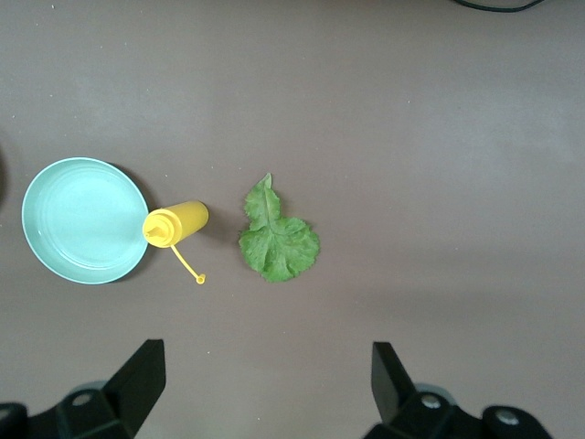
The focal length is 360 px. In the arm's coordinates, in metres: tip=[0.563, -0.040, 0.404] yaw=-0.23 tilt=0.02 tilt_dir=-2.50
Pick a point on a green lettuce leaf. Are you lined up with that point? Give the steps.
Green lettuce leaf: pixel (277, 240)
Spot straight below the gripper: (288, 226)
Error right in the image ≈ -0.018 m
Error up in the image ≈ -0.022 m
Image right, in the arm's axes = (cos(yaw), sin(yaw)) = (cos(-0.23), sin(-0.23)) = (0.974, -0.228)
Image up, in the arm's axes = (-sin(yaw), cos(yaw)) = (0.228, 0.974)
Move = error right · image right + error up · image up = -0.018 · (0.974, -0.228) + (-0.022) · (0.228, 0.974) = (-0.023, -0.017) m
New position = tip + move = (0.563, -0.040) + (-0.023, -0.017) = (0.540, -0.057) m
Distance to move = √((-0.023)² + (-0.017)²) = 0.029 m
Lined up (within 0.02 m)? 0.029 ≥ 0.02, so no
